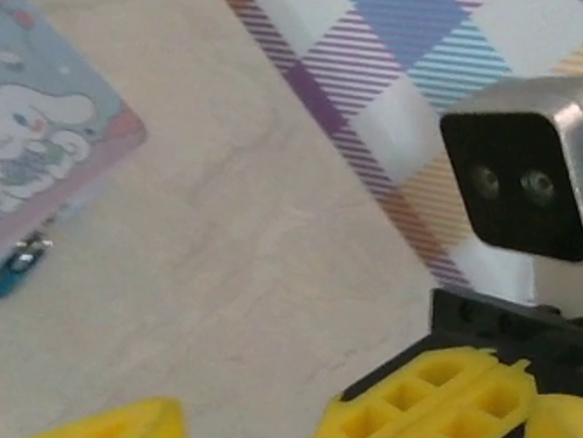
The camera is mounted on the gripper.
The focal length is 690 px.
Is the padlock at column 20, row 266 closer to the image's right edge than to its left edge?
no
Would it be wrong to say the padlock at column 20, row 266 is in the right half of the picture?
yes
